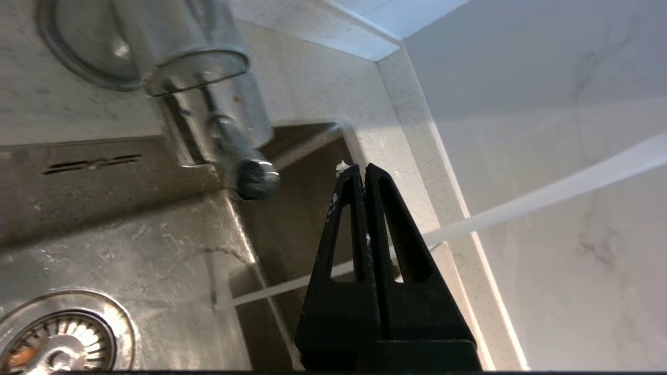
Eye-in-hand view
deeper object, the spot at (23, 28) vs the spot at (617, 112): the spot at (617, 112)
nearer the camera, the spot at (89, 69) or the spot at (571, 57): the spot at (89, 69)
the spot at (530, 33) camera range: 43cm
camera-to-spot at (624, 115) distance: 41cm
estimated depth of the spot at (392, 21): 45cm
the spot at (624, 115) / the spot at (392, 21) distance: 31cm
